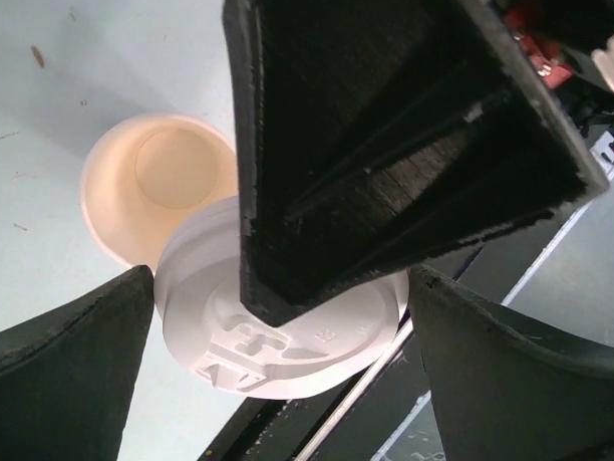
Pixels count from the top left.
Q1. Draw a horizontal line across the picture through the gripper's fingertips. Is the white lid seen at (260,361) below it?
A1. Yes.

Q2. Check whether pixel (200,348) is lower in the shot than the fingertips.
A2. Yes.

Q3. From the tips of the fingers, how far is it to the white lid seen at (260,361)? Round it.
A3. 3 cm away.

